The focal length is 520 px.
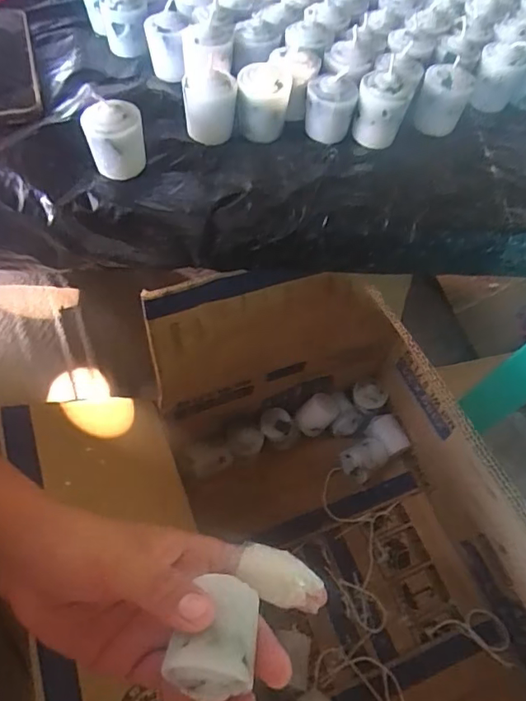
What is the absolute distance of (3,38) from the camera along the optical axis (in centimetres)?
47.2

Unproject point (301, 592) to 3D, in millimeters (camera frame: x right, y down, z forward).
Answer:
(20, 124, 269)

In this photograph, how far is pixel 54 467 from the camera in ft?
1.25

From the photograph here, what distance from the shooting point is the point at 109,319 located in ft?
1.51

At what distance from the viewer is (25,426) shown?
1.259 feet

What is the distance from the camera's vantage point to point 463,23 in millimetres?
411

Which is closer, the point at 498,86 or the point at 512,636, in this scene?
the point at 498,86

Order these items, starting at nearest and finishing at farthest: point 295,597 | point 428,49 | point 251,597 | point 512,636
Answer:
point 251,597, point 295,597, point 428,49, point 512,636

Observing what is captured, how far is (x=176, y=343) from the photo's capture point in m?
0.41

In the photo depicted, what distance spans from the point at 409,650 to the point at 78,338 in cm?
41.4

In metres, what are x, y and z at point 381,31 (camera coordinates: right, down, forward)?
(0.095, -0.257, 0.409)

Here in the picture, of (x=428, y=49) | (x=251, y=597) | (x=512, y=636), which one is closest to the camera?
(x=251, y=597)

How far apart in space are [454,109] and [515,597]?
422 mm

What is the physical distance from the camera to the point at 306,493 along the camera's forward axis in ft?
1.80

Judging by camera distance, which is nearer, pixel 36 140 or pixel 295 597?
pixel 295 597

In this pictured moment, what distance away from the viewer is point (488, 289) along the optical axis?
0.92 m

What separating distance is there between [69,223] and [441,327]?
81.1 cm

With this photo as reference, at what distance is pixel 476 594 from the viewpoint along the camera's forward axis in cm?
51.0

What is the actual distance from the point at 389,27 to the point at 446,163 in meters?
0.13

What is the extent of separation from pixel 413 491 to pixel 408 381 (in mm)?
129

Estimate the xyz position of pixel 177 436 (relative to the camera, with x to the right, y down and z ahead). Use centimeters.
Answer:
(-8.2, 8.3, 50.6)

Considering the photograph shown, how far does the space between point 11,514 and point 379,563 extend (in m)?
0.38

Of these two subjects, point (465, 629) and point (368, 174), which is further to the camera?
point (465, 629)
